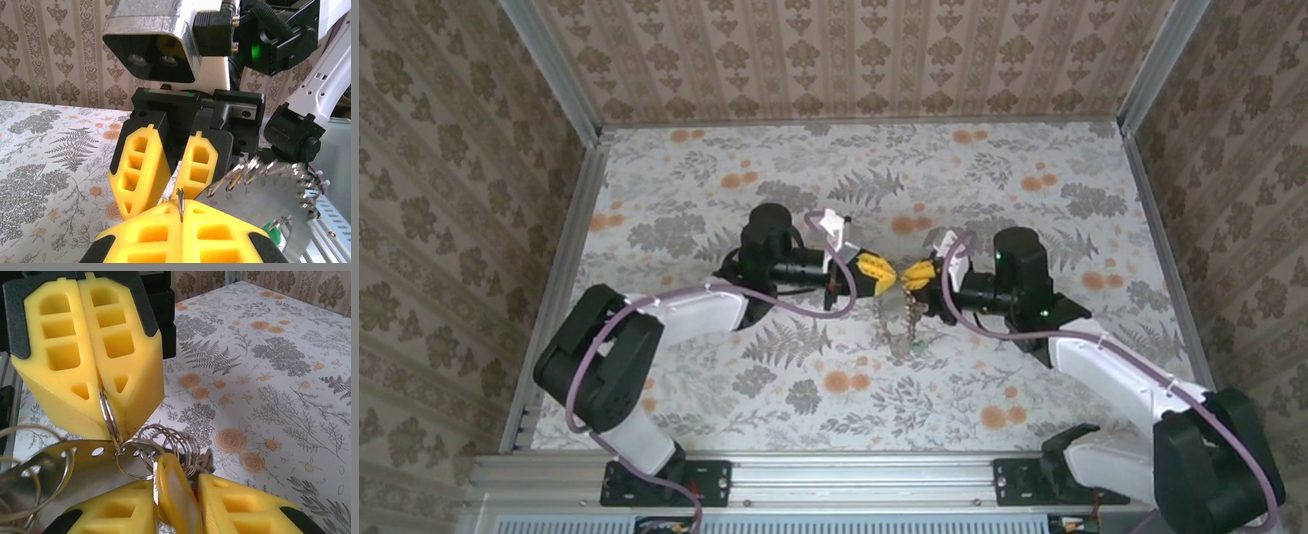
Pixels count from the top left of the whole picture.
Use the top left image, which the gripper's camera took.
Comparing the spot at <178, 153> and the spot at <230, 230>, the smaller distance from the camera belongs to the spot at <230, 230>.
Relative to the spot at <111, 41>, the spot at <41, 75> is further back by 20 in.
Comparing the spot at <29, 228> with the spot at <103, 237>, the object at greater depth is the spot at <29, 228>.
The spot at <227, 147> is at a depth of 5 in.
